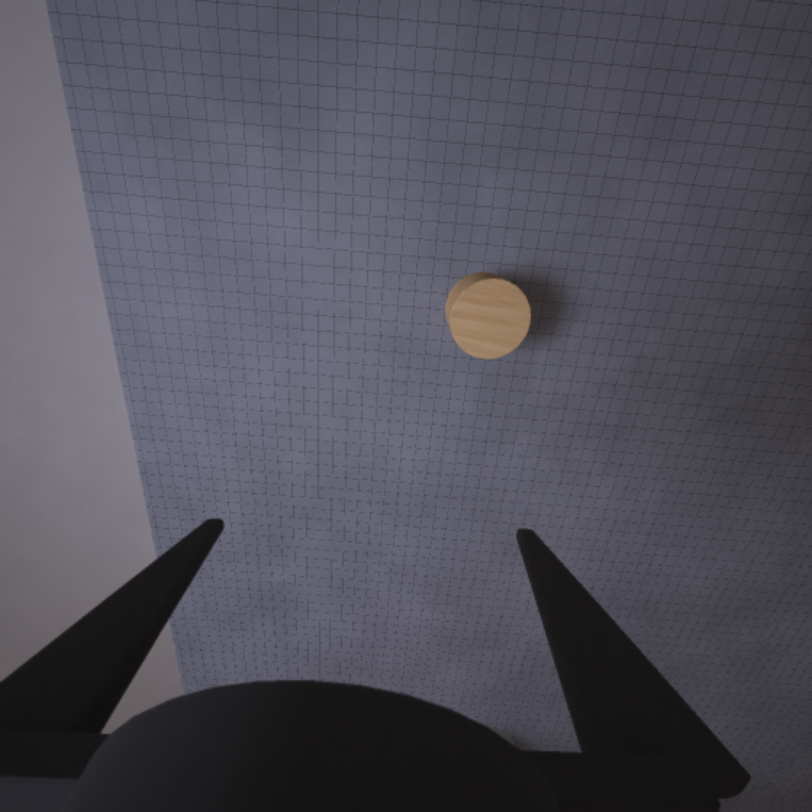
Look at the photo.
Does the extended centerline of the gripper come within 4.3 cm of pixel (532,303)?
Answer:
No.
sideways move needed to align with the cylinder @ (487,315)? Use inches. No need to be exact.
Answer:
2 in right.
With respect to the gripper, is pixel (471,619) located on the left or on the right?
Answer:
Right.
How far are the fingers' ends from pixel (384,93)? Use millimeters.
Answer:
About 208 mm.
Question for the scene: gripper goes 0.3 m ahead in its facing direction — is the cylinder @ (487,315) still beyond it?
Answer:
No.
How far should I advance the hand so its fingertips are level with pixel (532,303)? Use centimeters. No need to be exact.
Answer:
About 16 cm.
